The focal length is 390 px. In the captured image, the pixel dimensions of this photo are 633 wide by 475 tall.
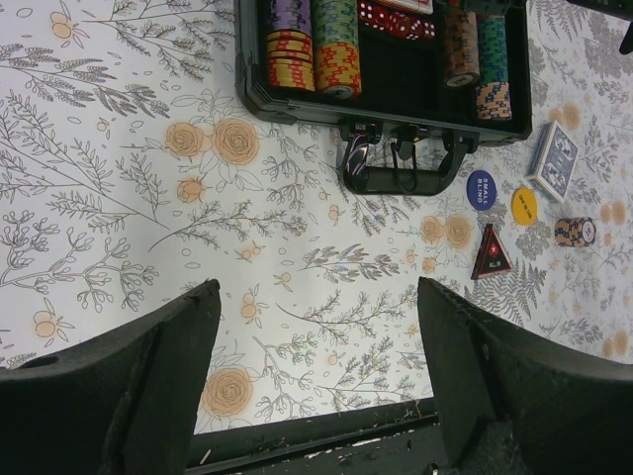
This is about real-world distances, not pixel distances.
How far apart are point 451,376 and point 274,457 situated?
27.3 centimetres

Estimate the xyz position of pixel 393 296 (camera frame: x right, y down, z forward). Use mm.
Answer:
(71, 58, 390)

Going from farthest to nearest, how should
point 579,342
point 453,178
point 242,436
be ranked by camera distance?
point 579,342 → point 453,178 → point 242,436

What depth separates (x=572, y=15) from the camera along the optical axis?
56.0 cm

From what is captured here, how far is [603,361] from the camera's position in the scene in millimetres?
71

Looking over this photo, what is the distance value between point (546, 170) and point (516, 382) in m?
0.508

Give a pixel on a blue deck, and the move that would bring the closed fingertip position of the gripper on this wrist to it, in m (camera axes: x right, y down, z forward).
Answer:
(554, 160), offset (0.306, -0.122, 0.354)

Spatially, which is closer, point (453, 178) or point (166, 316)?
point (166, 316)

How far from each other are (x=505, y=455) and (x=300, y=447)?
30.0 centimetres

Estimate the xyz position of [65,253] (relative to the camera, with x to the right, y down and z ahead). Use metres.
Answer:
(-0.174, 0.010, 0.260)

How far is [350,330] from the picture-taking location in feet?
1.198

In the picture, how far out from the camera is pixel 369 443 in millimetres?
369

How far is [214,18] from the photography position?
1.024ft

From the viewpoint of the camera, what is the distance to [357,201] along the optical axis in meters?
0.373

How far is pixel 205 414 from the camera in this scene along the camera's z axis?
0.983 ft

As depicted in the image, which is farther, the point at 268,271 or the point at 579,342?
the point at 579,342

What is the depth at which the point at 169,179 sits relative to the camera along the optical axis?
0.293 metres

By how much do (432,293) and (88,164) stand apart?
253mm
